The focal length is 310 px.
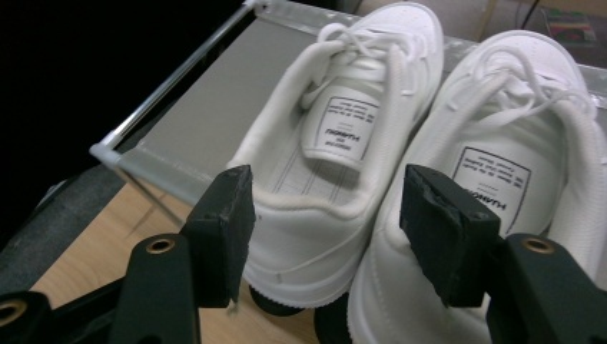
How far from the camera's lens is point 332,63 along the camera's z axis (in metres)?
0.213

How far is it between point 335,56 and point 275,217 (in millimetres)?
134

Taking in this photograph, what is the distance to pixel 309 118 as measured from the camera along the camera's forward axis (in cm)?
21.5

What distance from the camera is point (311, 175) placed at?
210mm

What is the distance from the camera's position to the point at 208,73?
328 mm

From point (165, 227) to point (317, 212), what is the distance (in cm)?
39.5

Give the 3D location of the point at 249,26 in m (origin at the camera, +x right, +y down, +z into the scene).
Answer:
(-0.062, -0.170, 0.364)

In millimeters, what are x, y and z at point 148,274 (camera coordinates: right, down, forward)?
(-30, 20, 60)

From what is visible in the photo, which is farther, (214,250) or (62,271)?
(62,271)

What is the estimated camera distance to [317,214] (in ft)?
0.407

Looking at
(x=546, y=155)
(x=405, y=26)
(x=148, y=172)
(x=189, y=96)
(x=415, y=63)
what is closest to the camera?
(x=546, y=155)

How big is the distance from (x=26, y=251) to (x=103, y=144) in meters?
1.344

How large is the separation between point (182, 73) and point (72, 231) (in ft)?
4.139

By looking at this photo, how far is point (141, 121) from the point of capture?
30.0cm

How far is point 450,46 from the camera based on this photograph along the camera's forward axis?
297mm

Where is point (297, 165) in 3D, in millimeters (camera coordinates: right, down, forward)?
(-4, -4, 213)

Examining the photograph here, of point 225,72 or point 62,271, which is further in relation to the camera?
point 62,271

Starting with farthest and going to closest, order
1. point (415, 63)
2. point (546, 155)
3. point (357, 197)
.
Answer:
point (415, 63), point (546, 155), point (357, 197)

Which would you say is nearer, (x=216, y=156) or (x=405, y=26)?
(x=405, y=26)

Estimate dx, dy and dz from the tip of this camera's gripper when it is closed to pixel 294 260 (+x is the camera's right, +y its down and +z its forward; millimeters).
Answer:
(-13, 34, 31)

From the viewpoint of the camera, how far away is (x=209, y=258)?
0.073m

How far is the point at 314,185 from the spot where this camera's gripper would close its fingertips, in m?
0.095

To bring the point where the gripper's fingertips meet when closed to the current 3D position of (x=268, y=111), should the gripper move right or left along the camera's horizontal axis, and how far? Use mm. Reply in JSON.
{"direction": "left", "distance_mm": 30}

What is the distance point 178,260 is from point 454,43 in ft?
1.062

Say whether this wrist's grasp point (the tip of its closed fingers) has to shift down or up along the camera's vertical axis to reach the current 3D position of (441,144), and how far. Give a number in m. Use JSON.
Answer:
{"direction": "up", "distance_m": 0.021}

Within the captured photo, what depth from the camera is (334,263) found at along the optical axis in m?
0.148

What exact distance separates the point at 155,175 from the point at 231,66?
142mm
